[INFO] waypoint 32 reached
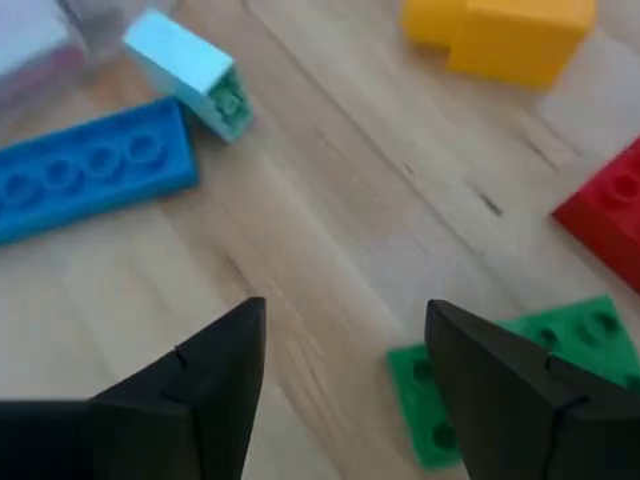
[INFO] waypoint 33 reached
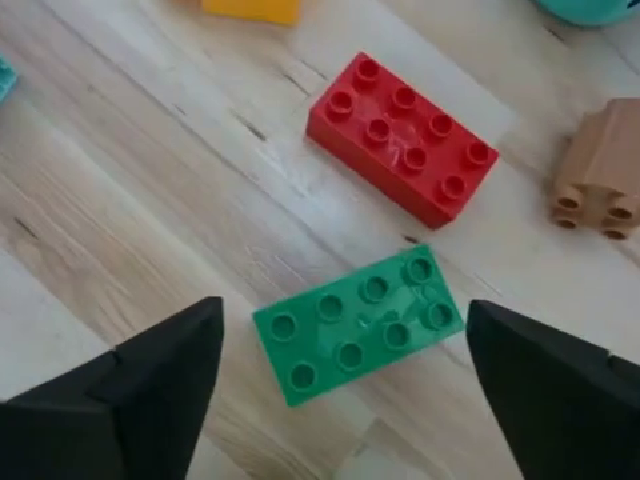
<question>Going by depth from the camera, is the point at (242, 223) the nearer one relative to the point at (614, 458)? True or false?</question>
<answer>false</answer>
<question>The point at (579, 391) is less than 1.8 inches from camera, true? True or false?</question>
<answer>false</answer>
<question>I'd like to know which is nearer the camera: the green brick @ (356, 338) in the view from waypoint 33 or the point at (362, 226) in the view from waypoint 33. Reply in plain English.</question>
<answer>Going with the green brick @ (356, 338) in the view from waypoint 33.</answer>
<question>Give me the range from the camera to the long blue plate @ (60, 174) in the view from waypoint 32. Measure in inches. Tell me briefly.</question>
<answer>Roughly 6.1 inches from the viewpoint.</answer>
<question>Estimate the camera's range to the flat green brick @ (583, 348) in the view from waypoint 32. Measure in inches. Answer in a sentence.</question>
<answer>It's 4.6 inches away.</answer>
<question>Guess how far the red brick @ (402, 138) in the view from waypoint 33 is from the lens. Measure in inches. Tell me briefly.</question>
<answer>6.1 inches, roughly.</answer>
